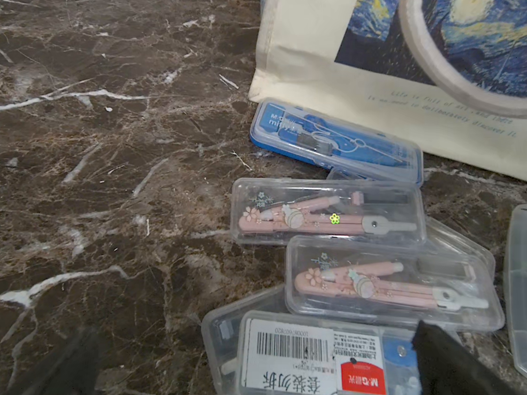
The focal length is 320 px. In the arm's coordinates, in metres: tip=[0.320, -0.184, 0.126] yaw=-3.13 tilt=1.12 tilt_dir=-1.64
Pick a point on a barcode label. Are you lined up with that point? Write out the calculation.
Barcode label: pixel (310, 353)
Spot straight below the gripper: (224, 379)
Gap right in the picture ≈ 0.043 m
Gap up in the picture ≈ 0.010 m
Picture right, in the arm's axes = (cos(yaw), sin(yaw)) = (cos(-3.13), sin(-3.13)) = (-1.000, -0.012)
Picture up, in the arm's axes = (-sin(yaw), cos(yaw)) = (0.012, -1.000)
Move = gap right × picture right + gap up × picture up = 0.043 × (-1.000, -0.012) + 0.010 × (0.012, -1.000) = (-0.043, -0.011) m
Target = tip + move = (0.320, -0.184) + (-0.043, -0.011) = (0.277, -0.195) m
Length of the move = √((-0.043)² + (-0.011)²) = 0.044 m
Lined up (within 0.02 m)? 0.044 ≥ 0.02, so no
